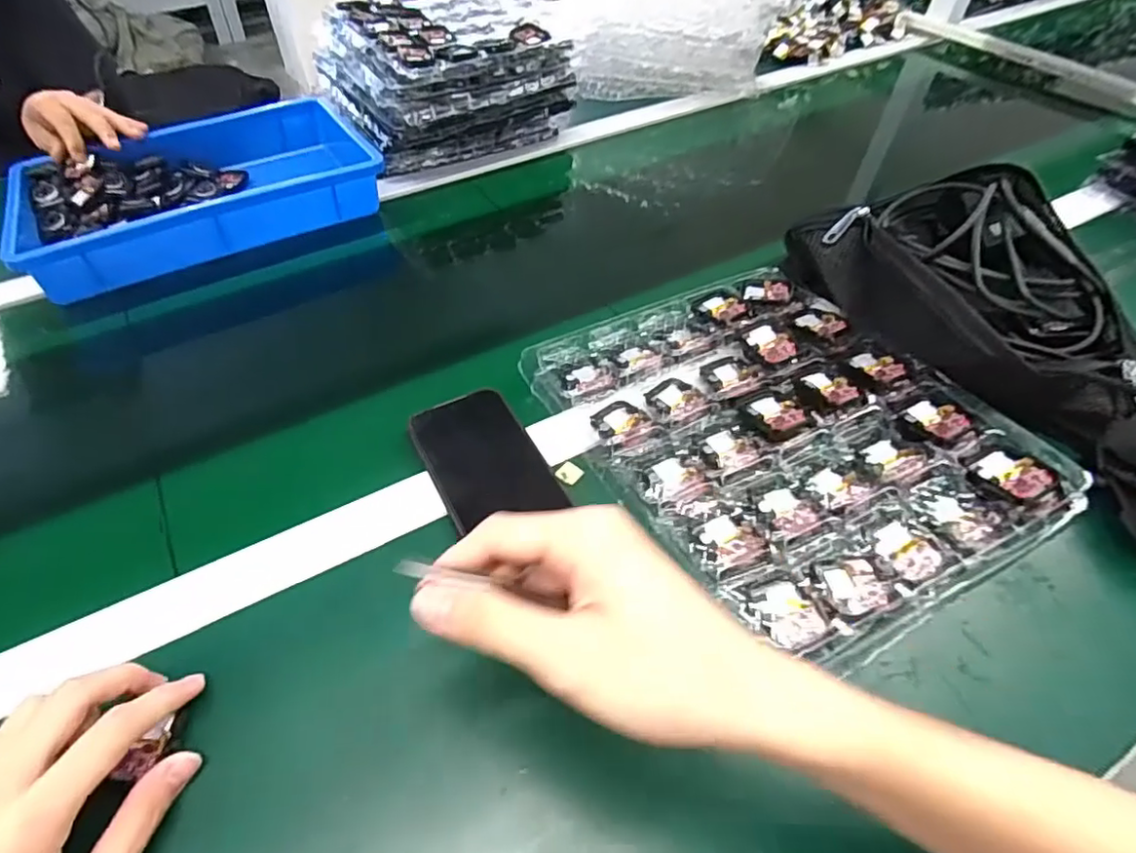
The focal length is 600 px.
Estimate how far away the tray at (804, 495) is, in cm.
43.9
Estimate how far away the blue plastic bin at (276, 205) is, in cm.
69.0
